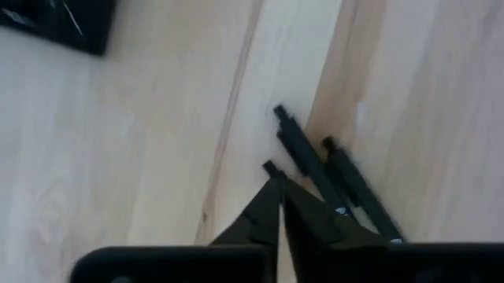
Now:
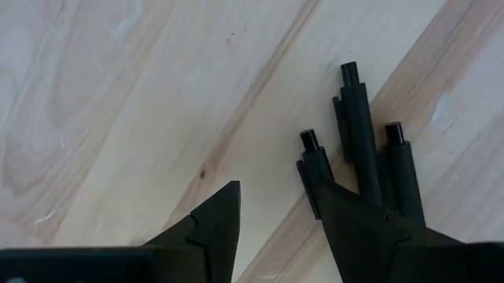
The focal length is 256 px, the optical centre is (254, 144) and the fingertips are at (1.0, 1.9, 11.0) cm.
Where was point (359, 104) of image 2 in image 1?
[295, 134]
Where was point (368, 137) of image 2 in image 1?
[311, 154]
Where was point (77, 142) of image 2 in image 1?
[114, 209]
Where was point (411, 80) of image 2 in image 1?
[330, 99]
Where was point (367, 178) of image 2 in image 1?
[321, 184]
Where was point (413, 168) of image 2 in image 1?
[355, 168]
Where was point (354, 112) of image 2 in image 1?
[293, 136]
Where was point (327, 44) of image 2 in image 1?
[260, 96]
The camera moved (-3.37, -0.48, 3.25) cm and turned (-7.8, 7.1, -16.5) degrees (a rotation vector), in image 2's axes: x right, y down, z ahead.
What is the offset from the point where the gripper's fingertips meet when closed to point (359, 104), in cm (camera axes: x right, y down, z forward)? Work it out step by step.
Match in image 1: (295, 134)
Lens distortion: small
With the camera's turn undone = (295, 134) rotated by (7.8, -7.1, 16.5) degrees = (270, 107)
Shift in x = 270 - 359 = -89 px
Pixels from centre = 270 - 254 = 16 px
Depth = (focal length * move right - pixels from centre * move ahead) / shift = (256 * (-3.37) - 16 * 3.25) / (-89) = (-862.72 - 52) / (-89) = -914.72 / (-89) = 10.3 cm
Right of the camera = (x - centre x) * depth / focal length = (359 - 254) * 10.3 / 256 = 4.2 cm
Down from the camera = (y - centre y) * depth / focal length = (104 - 144) * 10.3 / 256 = -1.6 cm
From the fingertips = (right, down, depth) - fingertips = (4.2, -1.6, 10.3) - (1.0, 1.9, 11.0) = (3.2, -3.5, -0.7) cm
Between the fingers? no
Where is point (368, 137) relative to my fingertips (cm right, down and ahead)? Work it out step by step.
Match in image 1: (311, 154)
Lens distortion: small
With the camera's turn undone = (311, 154) rotated by (7.8, -7.1, 16.5) degrees = (279, 131)
Shift in x = 279 - 368 = -89 px
Pixels from centre = 279 - 254 = 25 px
Depth = (focal length * move right - pixels from centre * move ahead) / shift = (256 * (-3.37) - 25 * 3.25) / (-89) = (-862.72 - 81.25) / (-89) = -943.97 / (-89) = 10.6 cm
Right of the camera = (x - centre x) * depth / focal length = (368 - 254) * 10.6 / 256 = 4.7 cm
Down from the camera = (y - centre y) * depth / focal length = (137 - 144) * 10.6 / 256 = -0.3 cm
From the fingertips = (right, down, depth) - fingertips = (4.7, -0.3, 10.6) - (1.0, 1.9, 11.0) = (3.7, -2.2, -0.4) cm
Between the fingers? no
